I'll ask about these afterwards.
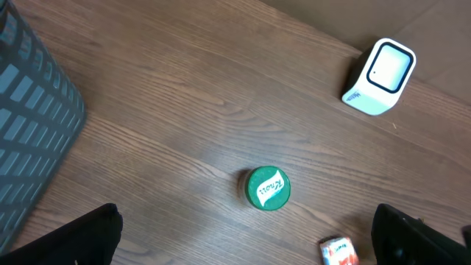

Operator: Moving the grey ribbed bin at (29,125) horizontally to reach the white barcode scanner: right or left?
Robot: right
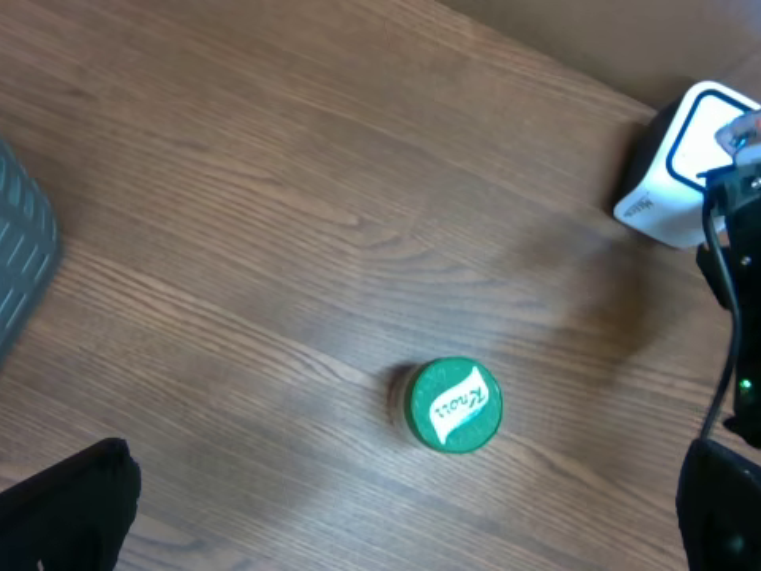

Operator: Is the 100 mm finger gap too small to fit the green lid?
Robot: nope
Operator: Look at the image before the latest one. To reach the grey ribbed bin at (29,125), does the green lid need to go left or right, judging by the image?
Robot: left
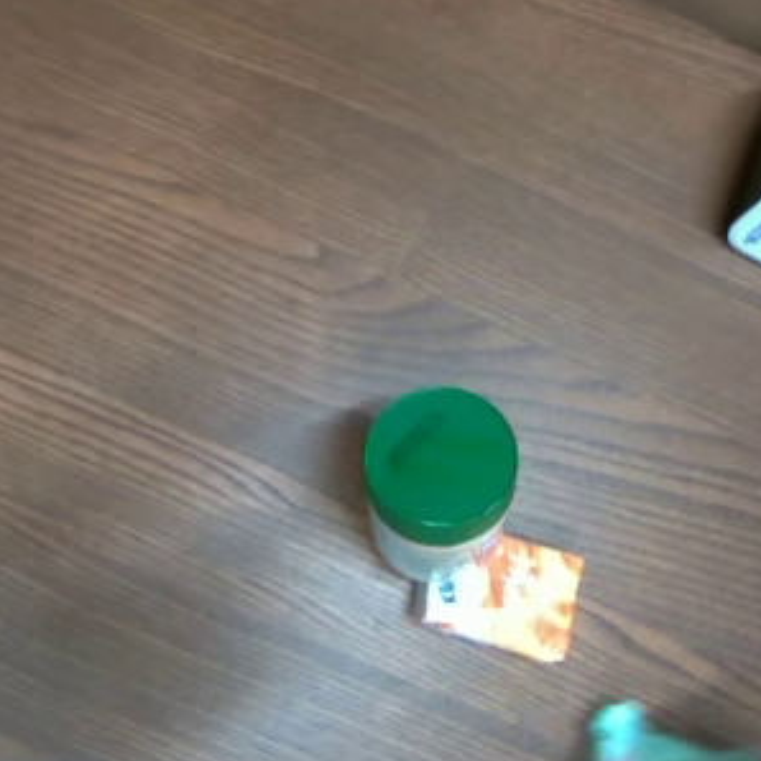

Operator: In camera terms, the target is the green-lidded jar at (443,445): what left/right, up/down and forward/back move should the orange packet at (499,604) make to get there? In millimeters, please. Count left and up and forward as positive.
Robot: [+32, +83, -49]
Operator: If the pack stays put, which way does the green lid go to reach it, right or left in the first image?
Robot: right
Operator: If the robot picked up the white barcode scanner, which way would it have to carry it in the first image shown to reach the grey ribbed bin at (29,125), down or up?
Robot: down
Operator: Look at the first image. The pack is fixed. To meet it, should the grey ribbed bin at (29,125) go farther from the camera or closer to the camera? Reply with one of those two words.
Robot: farther
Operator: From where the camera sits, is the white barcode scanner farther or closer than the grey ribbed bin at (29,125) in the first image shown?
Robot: farther
